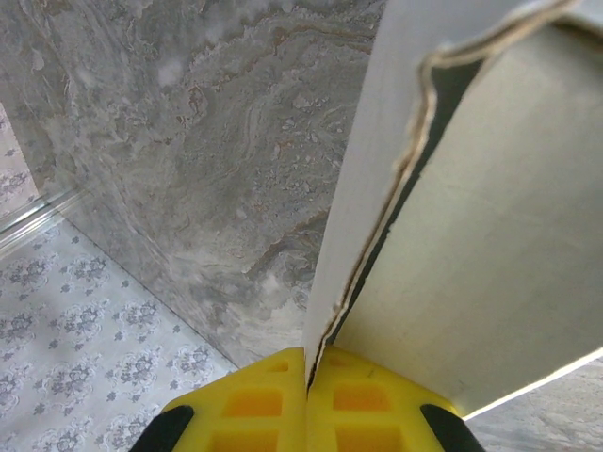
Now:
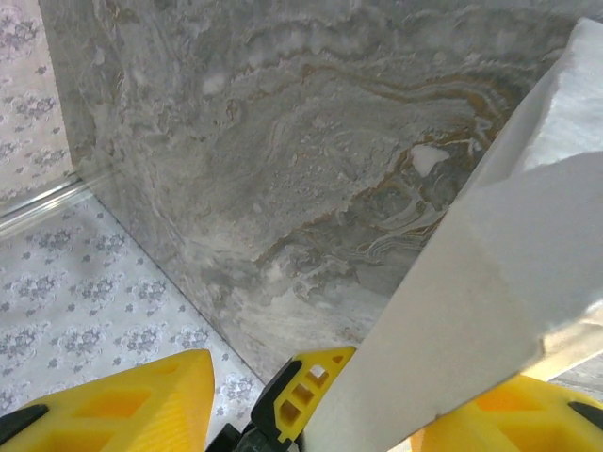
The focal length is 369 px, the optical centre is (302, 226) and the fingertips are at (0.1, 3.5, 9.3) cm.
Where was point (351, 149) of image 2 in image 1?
[345, 129]
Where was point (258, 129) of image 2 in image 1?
[230, 120]
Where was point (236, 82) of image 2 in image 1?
[195, 66]
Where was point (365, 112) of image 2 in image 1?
[358, 79]
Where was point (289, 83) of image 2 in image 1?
[259, 56]
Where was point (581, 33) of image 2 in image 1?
out of view
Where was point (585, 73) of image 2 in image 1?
out of view
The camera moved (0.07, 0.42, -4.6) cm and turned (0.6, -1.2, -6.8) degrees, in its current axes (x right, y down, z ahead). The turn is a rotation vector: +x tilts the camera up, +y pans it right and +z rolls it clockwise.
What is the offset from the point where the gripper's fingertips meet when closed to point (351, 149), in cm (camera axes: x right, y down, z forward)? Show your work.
In image 1: (345, 129)
Lens distortion: small
Corrected for the turn = (345, 129) rotated by (-0.6, 1.2, 6.8) degrees = (364, 139)
Parallax in x = 364 − 351 = 13 px
Pixels from centre = 364 − 302 = 62 px
Depth = (focal length × move right − pixels from centre × move ahead) ÷ parallax = (369 × 0.07 − 62 × (-4.6)) ÷ 13 = (25.83 − (-285.2)) ÷ 13 = 311.03 ÷ 13 = 23.9 cm
Right of the camera = (x − centre x) × depth ÷ focal length = (351 − 302) × 23.9 ÷ 369 = 3.2 cm
Down from the camera = (y − centre y) × depth ÷ focal length = (149 − 226) × 23.9 ÷ 369 = -5.0 cm
Offset = (right, down, depth) − fingertips = (3.2, -5.0, 23.9) − (0.1, 3.5, 9.3) = (3.1, -8.5, 14.6) cm
Would closing now pinch that exact spot? no
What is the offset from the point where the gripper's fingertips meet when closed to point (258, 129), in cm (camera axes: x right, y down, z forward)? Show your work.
In image 1: (230, 120)
Lens distortion: small
Corrected for the turn = (230, 120) rotated by (-0.6, 1.2, 6.8) degrees = (251, 117)
Parallax in y = 117 − 129 = -12 px
Pixels from centre = 117 − 226 = -109 px
Depth = (focal length × move down − pixels from centre × move ahead) ÷ parallax = (369 × 0.42 − (-109) × (-4.6)) ÷ (-12) = (154.98 − 501.4) ÷ (-12) = -346.42 ÷ (-12) = 28.9 cm
Right of the camera = (x − centre x) × depth ÷ focal length = (258 − 302) × 28.9 ÷ 369 = -3.4 cm
Down from the camera = (y − centre y) × depth ÷ focal length = (129 − 226) × 28.9 ÷ 369 = -7.6 cm
Offset = (right, down, depth) − fingertips = (-3.4, -7.6, 28.9) − (0.1, 3.5, 9.3) = (-3.5, -11.1, 19.6) cm
Would closing now pinch that exact spot? no
